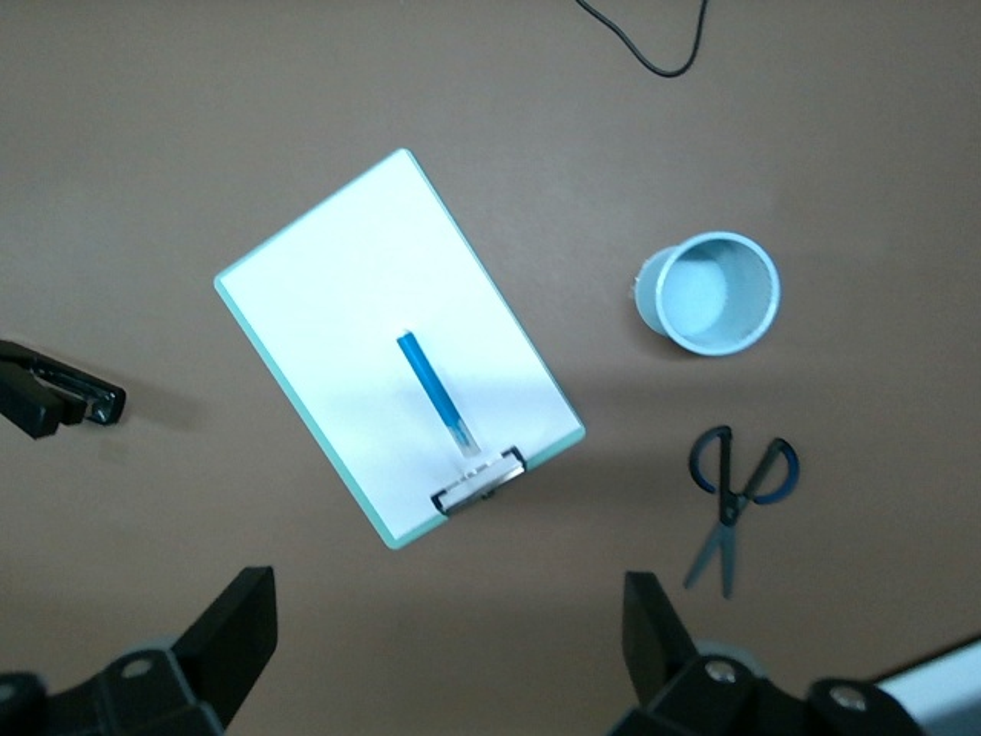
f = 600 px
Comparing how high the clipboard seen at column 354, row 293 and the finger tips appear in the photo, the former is higher.
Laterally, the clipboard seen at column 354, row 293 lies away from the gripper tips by 114 mm to the left.
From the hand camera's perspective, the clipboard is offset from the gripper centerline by 86 mm up.
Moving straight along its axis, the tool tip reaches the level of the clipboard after 397 mm.
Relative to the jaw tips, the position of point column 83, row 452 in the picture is higher.
